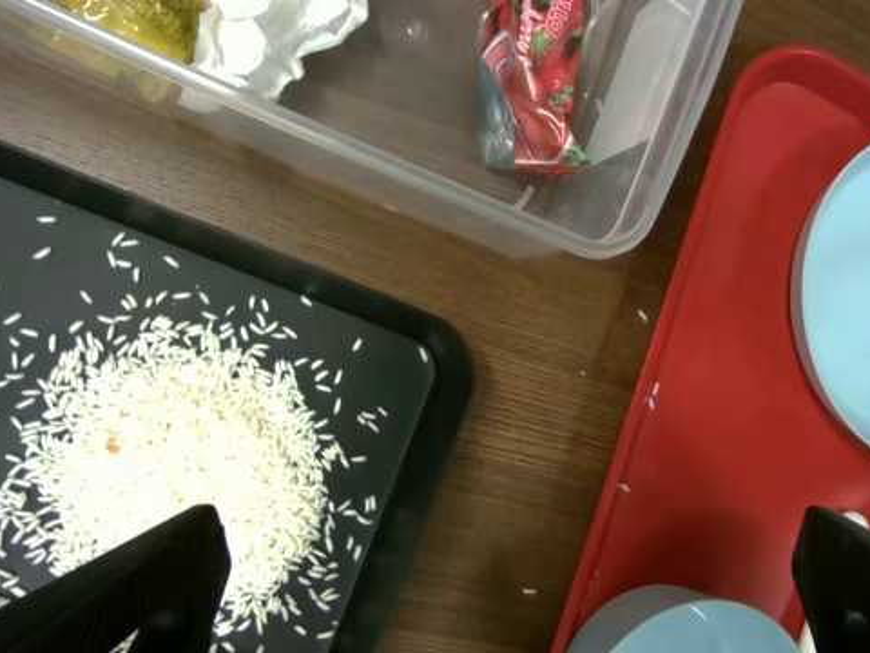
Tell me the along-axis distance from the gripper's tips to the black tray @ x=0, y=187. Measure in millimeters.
About 149 mm.

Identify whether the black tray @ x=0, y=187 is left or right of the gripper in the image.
Left, no doubt.

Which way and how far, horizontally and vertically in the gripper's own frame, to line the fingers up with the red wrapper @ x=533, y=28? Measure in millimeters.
Shift 8 mm right and 77 mm up.

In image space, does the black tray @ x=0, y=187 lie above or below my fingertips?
In the picture, the black tray @ x=0, y=187 is above the fingertips.

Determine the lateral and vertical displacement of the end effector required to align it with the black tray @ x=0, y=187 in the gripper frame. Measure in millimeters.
The gripper should go 194 mm left and 23 mm up.

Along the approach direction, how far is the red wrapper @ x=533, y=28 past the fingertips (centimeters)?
Approximately 20.8 cm.

